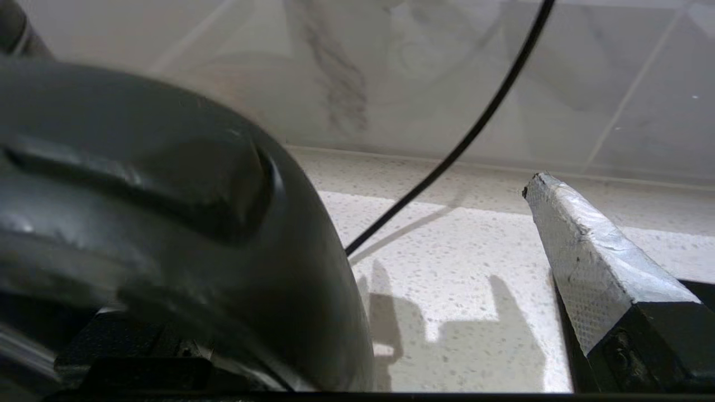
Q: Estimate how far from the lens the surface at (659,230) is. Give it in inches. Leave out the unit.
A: 12.3
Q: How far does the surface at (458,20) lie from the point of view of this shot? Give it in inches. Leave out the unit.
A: 8.9
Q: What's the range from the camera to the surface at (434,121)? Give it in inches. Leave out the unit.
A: 11.1
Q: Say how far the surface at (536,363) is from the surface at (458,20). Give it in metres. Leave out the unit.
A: 0.240
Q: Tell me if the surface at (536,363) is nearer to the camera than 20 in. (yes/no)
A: Yes.
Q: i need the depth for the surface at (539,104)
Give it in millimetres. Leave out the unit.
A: 258
